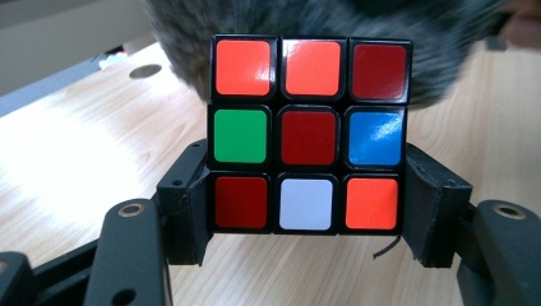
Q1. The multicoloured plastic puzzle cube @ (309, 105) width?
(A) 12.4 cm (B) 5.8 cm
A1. B

